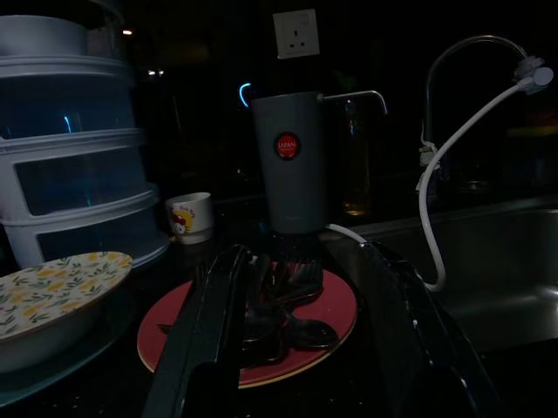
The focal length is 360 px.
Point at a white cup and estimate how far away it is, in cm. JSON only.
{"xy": [188, 211], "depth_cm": 63.4}
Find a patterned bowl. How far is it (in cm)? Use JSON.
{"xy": [49, 306], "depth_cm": 33.9}
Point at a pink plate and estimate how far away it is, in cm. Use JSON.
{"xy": [334, 308], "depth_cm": 35.3}
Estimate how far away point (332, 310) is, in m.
0.351
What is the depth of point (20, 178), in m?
0.480
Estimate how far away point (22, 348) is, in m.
0.300
